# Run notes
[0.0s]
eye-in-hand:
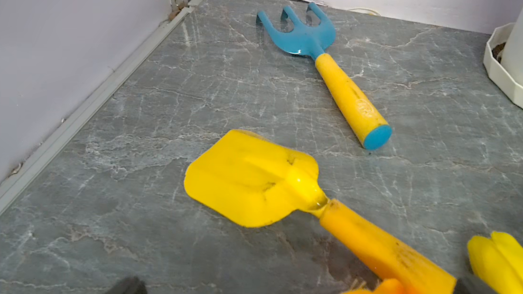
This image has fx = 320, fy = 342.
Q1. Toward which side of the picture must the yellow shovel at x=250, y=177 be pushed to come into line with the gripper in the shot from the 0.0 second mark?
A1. right

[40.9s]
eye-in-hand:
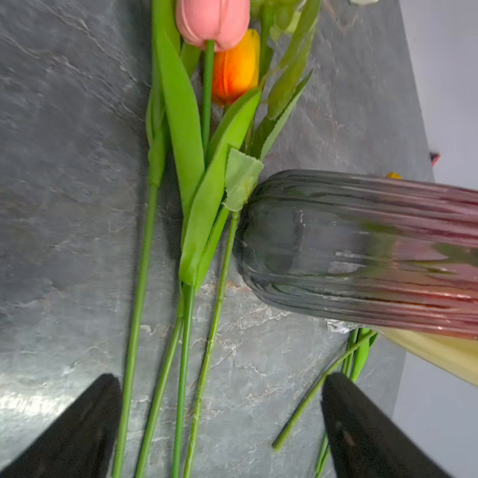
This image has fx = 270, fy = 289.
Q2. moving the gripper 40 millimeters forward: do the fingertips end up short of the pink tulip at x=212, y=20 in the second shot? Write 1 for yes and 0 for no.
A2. 1

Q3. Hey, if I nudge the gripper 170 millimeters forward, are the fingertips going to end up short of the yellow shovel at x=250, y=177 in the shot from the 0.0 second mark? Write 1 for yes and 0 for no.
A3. 0

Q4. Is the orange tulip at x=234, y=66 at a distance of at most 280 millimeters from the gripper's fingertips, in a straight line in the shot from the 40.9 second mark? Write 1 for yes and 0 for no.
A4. 1

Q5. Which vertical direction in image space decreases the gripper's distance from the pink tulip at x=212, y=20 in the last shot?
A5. up

